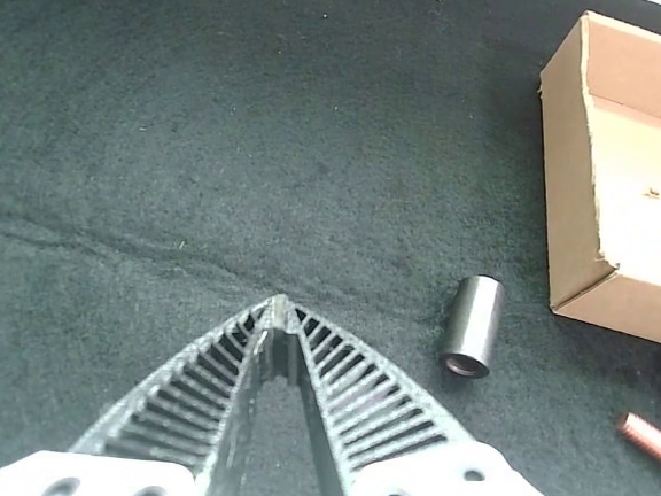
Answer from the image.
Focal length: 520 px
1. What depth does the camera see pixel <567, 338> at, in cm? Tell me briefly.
The camera is separated from pixel <567, 338> by 23.3 centimetres.
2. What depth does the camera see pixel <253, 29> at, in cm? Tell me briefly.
The camera is separated from pixel <253, 29> by 29.2 centimetres.
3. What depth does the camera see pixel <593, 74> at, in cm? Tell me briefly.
The camera is separated from pixel <593, 74> by 31.6 centimetres.
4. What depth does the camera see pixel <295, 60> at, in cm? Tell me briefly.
The camera is separated from pixel <295, 60> by 28.6 centimetres.
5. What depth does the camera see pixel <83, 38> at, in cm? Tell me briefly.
The camera is separated from pixel <83, 38> by 25.7 centimetres.
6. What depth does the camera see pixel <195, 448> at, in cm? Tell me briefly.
The camera is separated from pixel <195, 448> by 8.6 centimetres.
